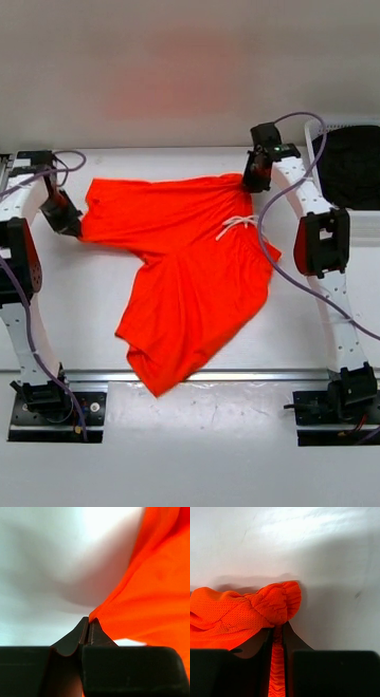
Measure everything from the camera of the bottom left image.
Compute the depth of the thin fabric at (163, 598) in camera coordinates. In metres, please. Close to 0.204m.
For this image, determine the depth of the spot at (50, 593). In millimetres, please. It's 180mm away.
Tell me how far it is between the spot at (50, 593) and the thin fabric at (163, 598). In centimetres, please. Estimated: 14.3cm.
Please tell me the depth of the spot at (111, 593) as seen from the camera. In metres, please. It's 0.194m away.
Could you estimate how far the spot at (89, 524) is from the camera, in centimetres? Estimated at 14.2cm.
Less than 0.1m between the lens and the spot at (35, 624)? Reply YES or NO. NO
